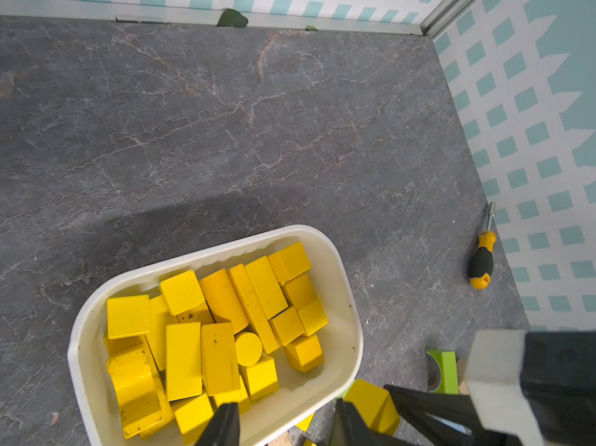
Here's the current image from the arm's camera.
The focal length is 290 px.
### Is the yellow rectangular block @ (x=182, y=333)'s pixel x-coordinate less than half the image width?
Yes.

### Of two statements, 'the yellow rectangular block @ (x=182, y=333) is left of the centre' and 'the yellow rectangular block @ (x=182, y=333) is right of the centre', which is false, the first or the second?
The second.

